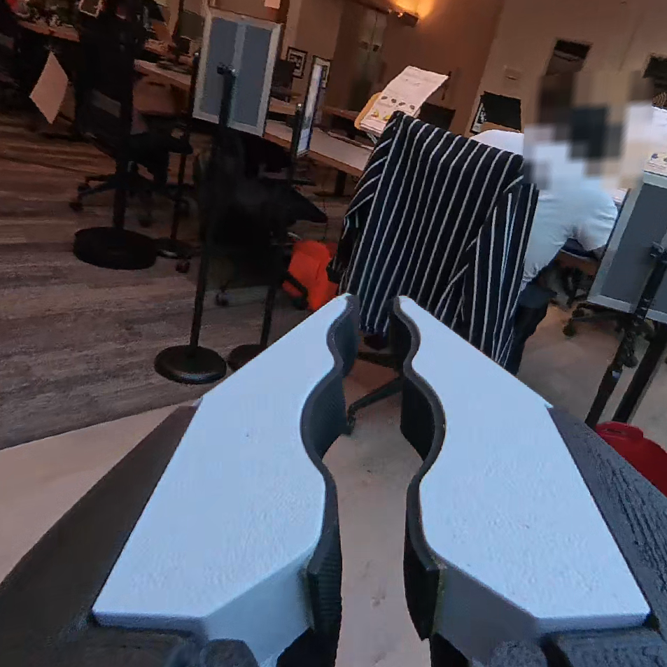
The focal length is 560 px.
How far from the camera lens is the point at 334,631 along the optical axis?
1.176m

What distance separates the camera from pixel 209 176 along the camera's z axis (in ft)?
9.431

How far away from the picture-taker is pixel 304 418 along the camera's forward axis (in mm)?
95

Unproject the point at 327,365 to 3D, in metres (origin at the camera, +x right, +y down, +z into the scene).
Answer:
(0.000, 0.007, 0.107)

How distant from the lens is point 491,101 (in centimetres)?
399.0

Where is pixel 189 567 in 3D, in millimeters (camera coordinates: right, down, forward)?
(-17, 29, 70)

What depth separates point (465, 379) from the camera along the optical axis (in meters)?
0.100

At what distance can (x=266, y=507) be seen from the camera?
7.8 centimetres

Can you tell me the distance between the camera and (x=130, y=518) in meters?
0.078

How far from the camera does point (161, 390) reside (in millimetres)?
1897

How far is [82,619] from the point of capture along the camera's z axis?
66mm
